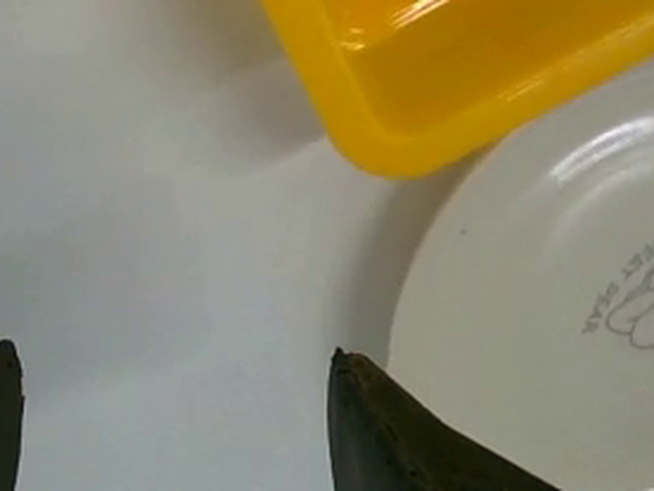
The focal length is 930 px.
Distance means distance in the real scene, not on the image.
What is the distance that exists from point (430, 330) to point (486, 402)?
37 millimetres

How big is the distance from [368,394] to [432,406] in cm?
19.7

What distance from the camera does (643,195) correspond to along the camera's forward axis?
0.981ft

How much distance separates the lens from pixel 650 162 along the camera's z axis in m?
0.29

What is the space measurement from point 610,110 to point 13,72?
0.564ft

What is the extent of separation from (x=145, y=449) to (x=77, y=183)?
0.320 feet

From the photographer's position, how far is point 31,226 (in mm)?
268

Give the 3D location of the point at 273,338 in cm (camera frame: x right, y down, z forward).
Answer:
(-1.8, 3.0, 29.9)

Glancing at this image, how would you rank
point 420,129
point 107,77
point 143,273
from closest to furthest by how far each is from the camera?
point 420,129, point 107,77, point 143,273

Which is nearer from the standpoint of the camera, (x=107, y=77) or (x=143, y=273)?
(x=107, y=77)

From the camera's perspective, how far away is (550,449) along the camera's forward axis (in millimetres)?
336

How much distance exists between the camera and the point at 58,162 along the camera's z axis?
10.28 inches

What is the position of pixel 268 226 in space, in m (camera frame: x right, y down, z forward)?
(-0.018, -0.006, 0.282)

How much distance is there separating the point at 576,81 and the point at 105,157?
129mm

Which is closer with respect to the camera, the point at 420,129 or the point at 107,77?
the point at 420,129

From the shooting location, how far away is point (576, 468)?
34.1 centimetres

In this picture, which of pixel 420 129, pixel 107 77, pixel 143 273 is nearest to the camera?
pixel 420 129

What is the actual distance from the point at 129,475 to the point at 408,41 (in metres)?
0.17

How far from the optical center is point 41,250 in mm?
271

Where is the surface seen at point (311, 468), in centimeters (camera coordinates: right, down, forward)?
(-0.6, 7.7, 32.4)

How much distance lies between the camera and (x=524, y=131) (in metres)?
0.28

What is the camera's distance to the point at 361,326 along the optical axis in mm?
303
